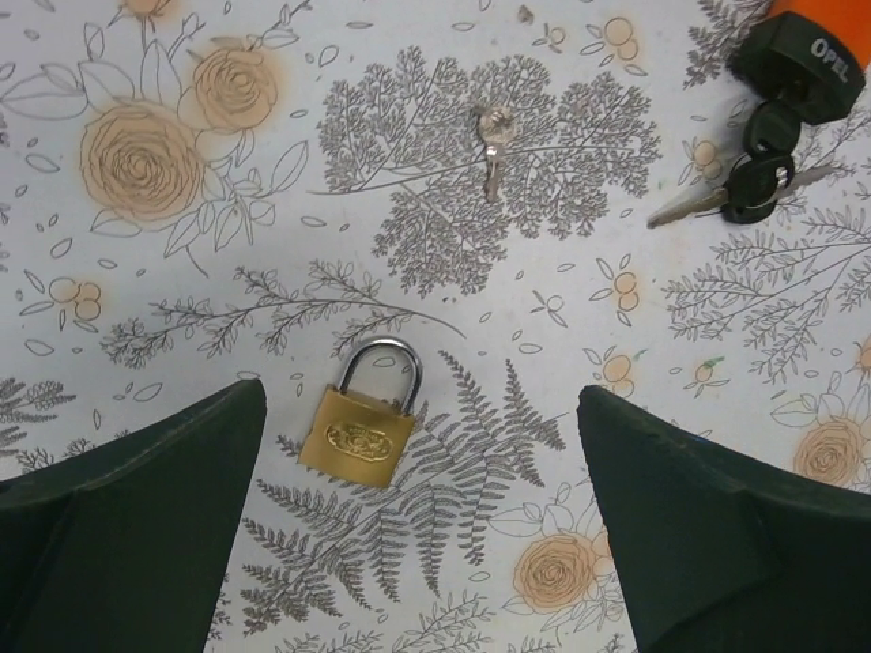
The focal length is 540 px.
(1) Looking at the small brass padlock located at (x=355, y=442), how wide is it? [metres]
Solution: 0.036
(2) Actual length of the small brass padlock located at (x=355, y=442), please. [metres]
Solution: 0.057
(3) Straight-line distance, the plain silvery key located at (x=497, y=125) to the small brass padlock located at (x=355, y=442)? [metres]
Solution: 0.129
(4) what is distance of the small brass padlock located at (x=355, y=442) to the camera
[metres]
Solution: 0.201
